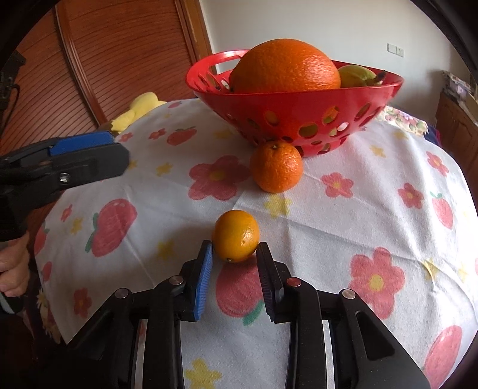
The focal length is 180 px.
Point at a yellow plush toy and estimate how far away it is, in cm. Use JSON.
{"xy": [140, 111], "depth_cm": 52.6}
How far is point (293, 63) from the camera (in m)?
0.089
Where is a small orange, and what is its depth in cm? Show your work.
Position in the image: (236, 235)
Opposite edges: (229, 262), (243, 211)
Size in the image = √((243 - 229)² + (262 - 211)²) = 53 px
Actual size ≈ 3.4 cm
Distance = focal length · actual size / size in the image = 180 · 3.4 / 53 = 11.5 cm
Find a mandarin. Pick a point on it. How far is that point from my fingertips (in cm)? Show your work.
Where the fingertips would meet: pixel (235, 248), depth ≈ 12.9 cm
Mandarin: pixel (276, 166), depth ≈ 13.5 cm
Forward = object depth - fingertip depth = 13.5 - 12.9 = 0.6 cm
Right of the fingertips ≈ 3.1 cm
Down from the fingertips ≈ -6.0 cm
Straight-line distance = √(forward² + right² + down²) = √(0.6² + 3.1² + (-6.0)²) = 6.8 cm
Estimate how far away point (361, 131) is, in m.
0.205
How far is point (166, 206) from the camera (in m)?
0.176
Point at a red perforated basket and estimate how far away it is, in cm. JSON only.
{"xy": [284, 102], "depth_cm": 9.8}
